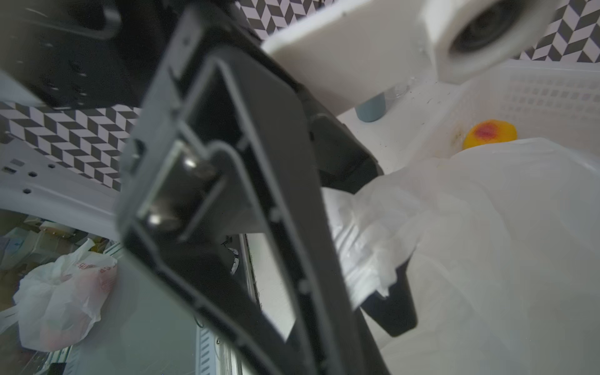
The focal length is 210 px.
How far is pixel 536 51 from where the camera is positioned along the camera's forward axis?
0.417m

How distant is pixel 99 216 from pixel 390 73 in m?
0.378

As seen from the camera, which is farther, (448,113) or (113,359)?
(113,359)

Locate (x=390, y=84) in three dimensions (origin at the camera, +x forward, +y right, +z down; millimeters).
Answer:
(88, 33, -43)

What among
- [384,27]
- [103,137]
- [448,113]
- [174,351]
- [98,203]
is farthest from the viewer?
[103,137]

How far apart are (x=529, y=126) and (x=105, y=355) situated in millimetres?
895

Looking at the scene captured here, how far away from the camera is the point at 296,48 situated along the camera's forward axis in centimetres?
7.2

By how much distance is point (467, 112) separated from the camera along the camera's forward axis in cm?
34.9

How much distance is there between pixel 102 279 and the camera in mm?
527

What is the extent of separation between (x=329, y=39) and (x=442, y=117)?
1.085 feet

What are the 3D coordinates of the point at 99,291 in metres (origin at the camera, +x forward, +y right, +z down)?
(0.511, -0.520, 0.220)

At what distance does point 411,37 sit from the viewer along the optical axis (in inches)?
2.80

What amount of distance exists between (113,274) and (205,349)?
0.389m

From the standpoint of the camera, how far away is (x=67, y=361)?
47.4 cm

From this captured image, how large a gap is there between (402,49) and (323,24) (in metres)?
0.030

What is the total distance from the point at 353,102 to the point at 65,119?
638 millimetres

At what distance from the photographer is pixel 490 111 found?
358 mm

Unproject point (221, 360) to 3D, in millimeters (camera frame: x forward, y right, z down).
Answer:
(350, -152, 259)

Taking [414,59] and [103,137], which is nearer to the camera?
[414,59]

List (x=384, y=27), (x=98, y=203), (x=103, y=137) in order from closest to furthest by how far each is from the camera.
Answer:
(x=384, y=27) → (x=98, y=203) → (x=103, y=137)

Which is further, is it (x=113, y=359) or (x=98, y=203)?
(x=113, y=359)

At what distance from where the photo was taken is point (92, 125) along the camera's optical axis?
1.482ft

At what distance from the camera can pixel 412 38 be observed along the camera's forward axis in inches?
2.82
